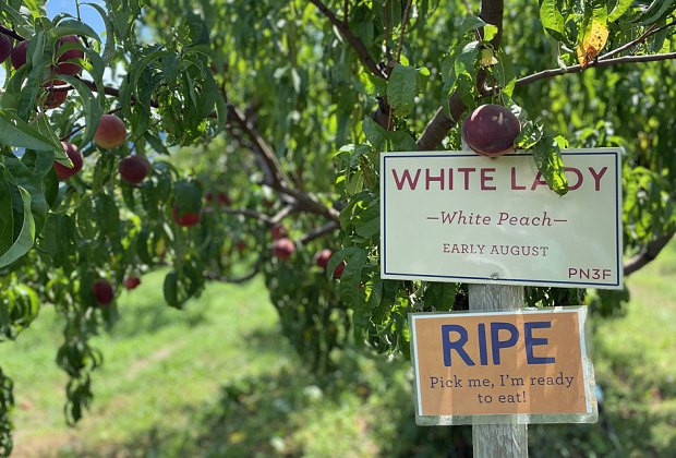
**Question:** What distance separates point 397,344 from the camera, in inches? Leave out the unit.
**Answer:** 56

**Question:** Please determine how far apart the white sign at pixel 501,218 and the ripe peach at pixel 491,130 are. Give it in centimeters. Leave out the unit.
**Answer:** 13

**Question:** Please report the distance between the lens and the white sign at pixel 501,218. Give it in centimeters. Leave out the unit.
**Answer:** 133

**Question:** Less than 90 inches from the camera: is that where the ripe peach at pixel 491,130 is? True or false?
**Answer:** true

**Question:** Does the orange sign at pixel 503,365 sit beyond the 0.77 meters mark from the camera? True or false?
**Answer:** true

